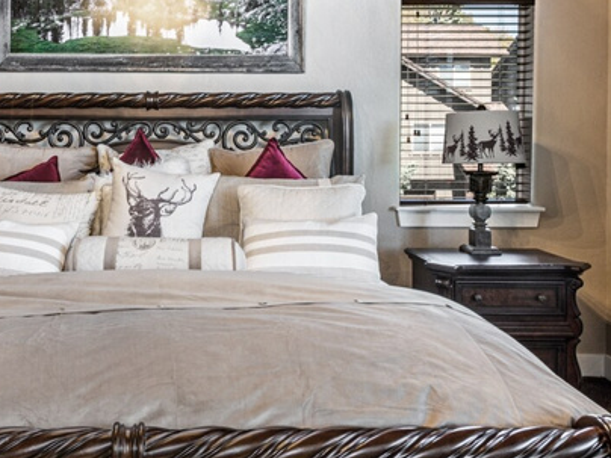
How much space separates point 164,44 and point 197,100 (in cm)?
36

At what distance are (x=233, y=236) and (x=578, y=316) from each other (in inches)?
62.6

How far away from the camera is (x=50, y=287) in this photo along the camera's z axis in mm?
2491

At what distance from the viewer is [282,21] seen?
13.8 feet

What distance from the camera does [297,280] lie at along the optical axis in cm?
277

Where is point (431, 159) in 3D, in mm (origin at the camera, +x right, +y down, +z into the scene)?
(639, -374, 4492)

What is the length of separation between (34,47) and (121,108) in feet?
1.84

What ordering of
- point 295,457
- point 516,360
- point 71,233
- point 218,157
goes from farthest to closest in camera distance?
point 218,157 > point 71,233 > point 516,360 > point 295,457

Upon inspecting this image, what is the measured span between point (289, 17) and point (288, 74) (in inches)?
11.5

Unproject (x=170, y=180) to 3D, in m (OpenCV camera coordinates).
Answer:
(-0.56, -0.20, 3.39)

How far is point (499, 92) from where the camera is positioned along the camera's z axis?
4.52 metres

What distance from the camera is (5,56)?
13.1ft

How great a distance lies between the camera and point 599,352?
4.68 meters

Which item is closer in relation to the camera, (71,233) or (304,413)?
(304,413)

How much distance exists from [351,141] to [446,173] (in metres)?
0.60

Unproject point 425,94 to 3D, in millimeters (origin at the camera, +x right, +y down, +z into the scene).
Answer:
(610, -712, 4456)

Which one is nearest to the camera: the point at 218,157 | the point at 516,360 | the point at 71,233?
the point at 516,360

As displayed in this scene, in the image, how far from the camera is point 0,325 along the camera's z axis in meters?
2.14

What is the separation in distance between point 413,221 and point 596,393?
1184mm

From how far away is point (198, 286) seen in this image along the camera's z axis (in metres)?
2.57

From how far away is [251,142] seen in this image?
4156 millimetres

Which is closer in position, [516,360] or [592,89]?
[516,360]

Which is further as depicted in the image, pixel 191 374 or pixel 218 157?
pixel 218 157
